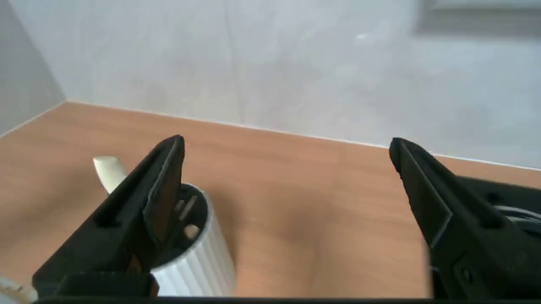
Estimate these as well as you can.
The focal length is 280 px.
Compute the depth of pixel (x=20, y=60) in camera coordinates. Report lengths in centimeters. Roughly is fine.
95 centimeters.
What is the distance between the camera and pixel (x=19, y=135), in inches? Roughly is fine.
39 inches.
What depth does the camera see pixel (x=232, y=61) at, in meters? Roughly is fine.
0.80 meters.
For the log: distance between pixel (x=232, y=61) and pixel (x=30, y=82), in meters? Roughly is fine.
0.77 meters.
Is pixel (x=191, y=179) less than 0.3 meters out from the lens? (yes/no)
No.
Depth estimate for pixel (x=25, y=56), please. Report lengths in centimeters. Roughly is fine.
97 centimeters.
